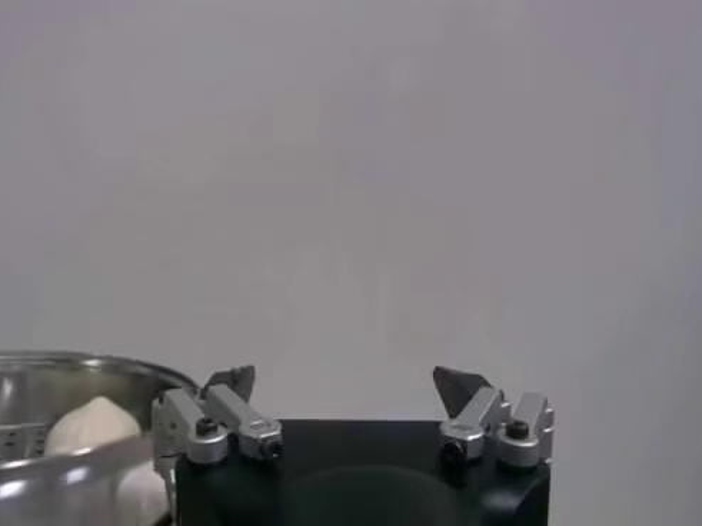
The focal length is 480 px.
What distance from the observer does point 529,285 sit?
51.7 cm

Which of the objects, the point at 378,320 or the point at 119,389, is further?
the point at 378,320

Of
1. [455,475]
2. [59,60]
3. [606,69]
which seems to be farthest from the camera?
[59,60]

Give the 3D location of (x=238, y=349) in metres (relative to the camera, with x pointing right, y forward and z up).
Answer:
(-0.148, 0.609, -0.113)

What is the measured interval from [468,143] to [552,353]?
0.247 m

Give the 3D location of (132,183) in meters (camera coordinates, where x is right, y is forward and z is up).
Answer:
(-0.320, 0.674, 0.116)

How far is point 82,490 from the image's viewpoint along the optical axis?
0.237 meters

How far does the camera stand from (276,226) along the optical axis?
0.605 meters

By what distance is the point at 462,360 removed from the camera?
0.532 metres

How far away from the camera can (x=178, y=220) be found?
0.648 meters

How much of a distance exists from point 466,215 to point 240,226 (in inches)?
11.27

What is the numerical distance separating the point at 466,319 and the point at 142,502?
0.375m

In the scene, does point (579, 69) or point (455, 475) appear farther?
point (579, 69)

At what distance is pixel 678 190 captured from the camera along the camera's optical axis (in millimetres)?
505

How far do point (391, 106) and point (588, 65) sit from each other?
21.6cm

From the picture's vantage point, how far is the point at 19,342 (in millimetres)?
716

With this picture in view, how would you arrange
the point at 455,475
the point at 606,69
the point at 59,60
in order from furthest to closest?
the point at 59,60 → the point at 606,69 → the point at 455,475

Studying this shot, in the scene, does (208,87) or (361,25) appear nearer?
(361,25)

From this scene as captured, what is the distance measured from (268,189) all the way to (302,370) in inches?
9.27

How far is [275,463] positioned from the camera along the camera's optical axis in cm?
14.3

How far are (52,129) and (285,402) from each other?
569mm

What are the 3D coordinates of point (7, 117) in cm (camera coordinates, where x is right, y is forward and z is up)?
(-57.3, 75.6, 24.2)

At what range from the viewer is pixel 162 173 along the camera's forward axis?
0.661 metres
